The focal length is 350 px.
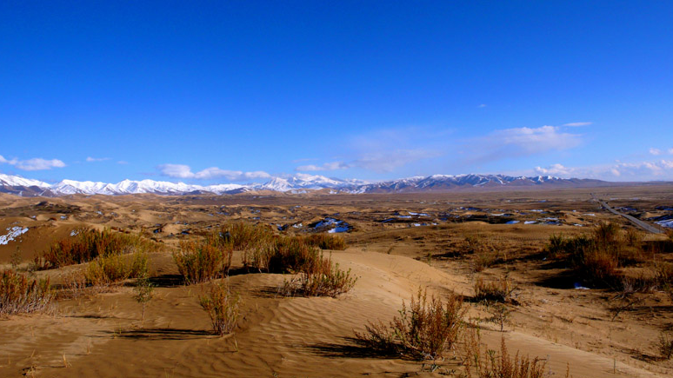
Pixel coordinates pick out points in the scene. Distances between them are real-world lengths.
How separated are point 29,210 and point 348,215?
138 ft

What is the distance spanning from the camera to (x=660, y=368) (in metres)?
4.46

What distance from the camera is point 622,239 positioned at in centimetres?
1272

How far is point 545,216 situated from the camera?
3100 centimetres

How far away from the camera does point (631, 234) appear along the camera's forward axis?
12.6m

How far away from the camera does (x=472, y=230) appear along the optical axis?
1989cm

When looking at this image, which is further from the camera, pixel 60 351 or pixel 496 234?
pixel 496 234

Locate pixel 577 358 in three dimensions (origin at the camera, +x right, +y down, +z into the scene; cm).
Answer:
(297, 209, 426)

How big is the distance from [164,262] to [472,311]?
739 centimetres

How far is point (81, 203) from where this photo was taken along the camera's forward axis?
53466 millimetres

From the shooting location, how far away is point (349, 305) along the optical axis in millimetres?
5837

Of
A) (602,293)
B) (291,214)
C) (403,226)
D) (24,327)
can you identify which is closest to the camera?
(24,327)

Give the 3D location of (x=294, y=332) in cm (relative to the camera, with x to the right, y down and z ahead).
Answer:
(-54, 185, 445)

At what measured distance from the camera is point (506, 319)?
20.6ft

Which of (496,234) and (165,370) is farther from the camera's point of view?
(496,234)

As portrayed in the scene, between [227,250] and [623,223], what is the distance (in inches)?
1264

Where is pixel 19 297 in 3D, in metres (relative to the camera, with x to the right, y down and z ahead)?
(-4.54, 1.56, 4.95)

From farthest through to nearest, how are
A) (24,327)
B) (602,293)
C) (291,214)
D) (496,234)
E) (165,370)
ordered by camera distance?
(291,214), (496,234), (602,293), (24,327), (165,370)

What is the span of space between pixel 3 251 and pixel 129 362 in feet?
64.2

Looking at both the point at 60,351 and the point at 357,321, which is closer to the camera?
the point at 60,351

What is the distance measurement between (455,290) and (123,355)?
7.57 m

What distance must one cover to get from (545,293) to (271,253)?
7284mm

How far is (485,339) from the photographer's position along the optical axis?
15.2 feet
